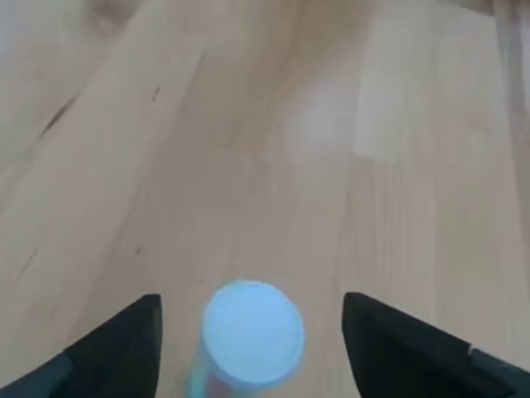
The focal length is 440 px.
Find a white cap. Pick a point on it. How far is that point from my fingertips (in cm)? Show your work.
Where the fingertips would meet: pixel (263, 314), depth ≈ 10.9 cm
White cap: pixel (252, 336), depth ≈ 10.8 cm
Forward = object depth - fingertip depth = 10.8 - 10.9 = -0.1 cm
Right of the fingertips ≈ -0.3 cm
Down from the fingertips ≈ 0.5 cm
Total distance = √(forward² + right² + down²) = √((-0.1)² + (-0.3)² + 0.5²) = 0.6 cm
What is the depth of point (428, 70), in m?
0.281
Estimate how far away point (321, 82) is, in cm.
25.6
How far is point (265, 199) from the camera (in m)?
0.206
